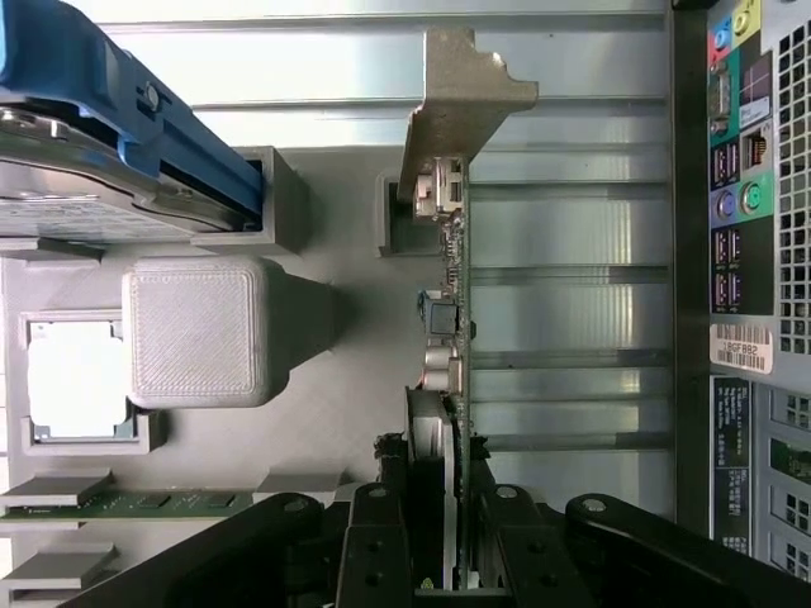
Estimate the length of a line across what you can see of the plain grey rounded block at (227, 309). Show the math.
True size ≈ 2.8 cm
Opposite edges: (227, 256), (229, 406)
Size in pixels = √((229 − 227)² + (406 − 256)²) = 150 px
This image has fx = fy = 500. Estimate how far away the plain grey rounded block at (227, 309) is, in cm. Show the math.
Distance from the camera = focal length × true size ÷ size in pixels = 500 × 2.8 ÷ 150 = 9.3 cm
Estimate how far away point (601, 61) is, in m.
0.233
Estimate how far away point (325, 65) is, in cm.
23.6
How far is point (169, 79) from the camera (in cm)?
23.7
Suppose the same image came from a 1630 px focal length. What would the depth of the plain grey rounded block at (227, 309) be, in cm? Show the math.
Distance from the camera = focal length × true size ÷ size in pixels = 1630 × 2.8 ÷ 150 = 30.4 cm
